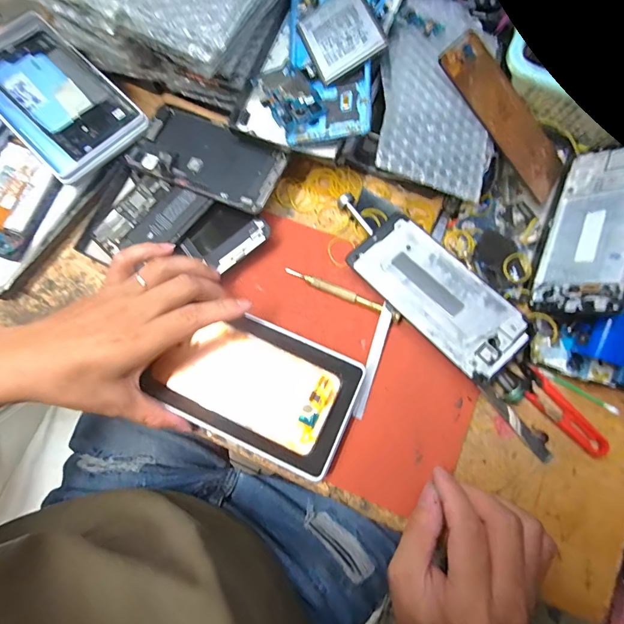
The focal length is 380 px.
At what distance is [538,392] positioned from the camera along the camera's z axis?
32.9 centimetres

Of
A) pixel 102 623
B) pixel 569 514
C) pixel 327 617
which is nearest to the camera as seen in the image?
pixel 102 623

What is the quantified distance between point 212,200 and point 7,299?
8.43 inches

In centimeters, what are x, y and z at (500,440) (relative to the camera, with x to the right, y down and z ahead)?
(15.9, 10.8, 32.3)

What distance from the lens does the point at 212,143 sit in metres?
0.368

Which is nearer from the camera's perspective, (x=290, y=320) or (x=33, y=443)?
(x=290, y=320)

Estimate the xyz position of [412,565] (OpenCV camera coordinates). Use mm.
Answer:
(67, 170, 257)

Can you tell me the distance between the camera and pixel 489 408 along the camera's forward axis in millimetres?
328

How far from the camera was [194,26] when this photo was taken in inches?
11.20

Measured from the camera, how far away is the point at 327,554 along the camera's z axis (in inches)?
18.19

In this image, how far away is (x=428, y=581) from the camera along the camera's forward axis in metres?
0.254

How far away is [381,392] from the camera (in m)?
0.333

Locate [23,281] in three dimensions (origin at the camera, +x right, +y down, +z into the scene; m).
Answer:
(-0.271, -0.029, 0.359)

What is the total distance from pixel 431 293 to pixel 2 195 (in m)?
0.406

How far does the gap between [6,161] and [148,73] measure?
0.162 m

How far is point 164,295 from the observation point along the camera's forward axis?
29.4 cm

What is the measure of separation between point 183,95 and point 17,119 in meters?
0.167

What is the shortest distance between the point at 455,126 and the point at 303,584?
48.8cm

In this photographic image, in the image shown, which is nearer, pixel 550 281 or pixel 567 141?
pixel 550 281

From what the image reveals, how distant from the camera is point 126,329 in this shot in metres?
0.277

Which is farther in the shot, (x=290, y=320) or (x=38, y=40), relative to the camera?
(x=38, y=40)

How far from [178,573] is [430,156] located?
1.231 feet

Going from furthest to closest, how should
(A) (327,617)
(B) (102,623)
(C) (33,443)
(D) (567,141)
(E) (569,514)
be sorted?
(C) (33,443), (A) (327,617), (D) (567,141), (E) (569,514), (B) (102,623)
